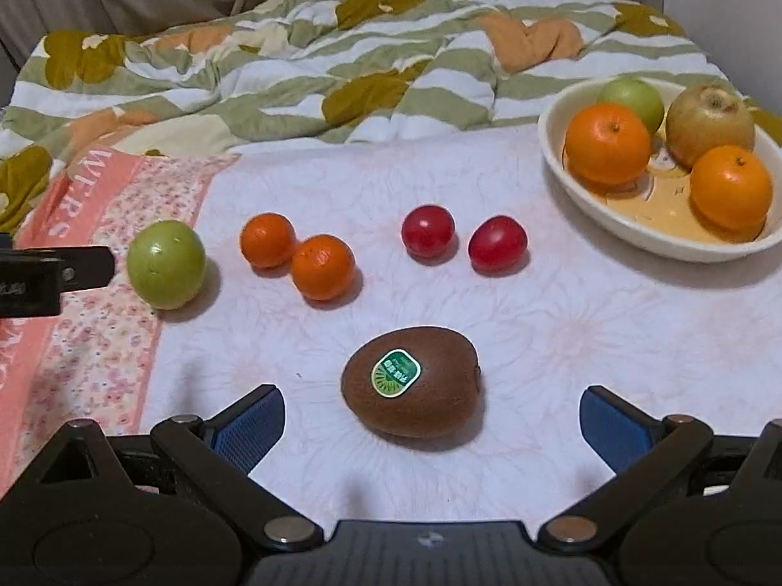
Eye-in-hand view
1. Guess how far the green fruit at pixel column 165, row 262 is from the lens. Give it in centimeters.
25.2 cm
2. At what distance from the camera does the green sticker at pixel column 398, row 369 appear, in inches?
7.8 in
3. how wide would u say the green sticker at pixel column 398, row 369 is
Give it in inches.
0.8 in
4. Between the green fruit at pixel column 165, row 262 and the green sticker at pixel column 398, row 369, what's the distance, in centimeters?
15.8 cm
